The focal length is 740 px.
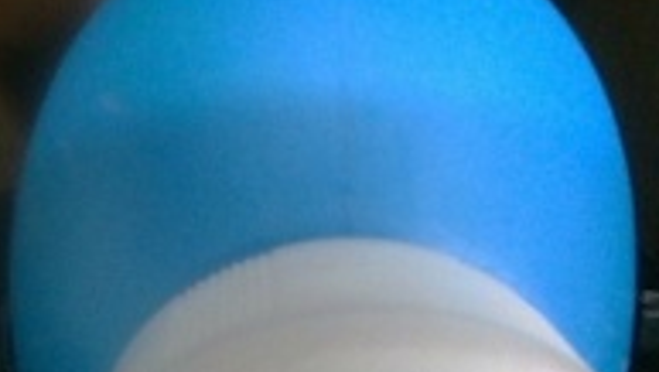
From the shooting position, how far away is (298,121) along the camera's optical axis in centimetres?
6.7

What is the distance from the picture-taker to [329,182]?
67 millimetres

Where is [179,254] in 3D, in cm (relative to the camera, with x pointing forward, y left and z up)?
(6.7, 1.4, -0.6)

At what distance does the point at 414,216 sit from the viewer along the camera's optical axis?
0.069 m

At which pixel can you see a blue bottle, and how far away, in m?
[326,138], 0.067 m

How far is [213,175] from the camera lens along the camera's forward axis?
6.6 centimetres

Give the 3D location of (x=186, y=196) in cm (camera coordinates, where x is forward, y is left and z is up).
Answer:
(6.7, 1.3, -0.1)

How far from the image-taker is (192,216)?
0.218 ft

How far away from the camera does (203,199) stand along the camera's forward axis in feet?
0.218

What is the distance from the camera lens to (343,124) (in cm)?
6.7

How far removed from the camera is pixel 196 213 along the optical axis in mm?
67
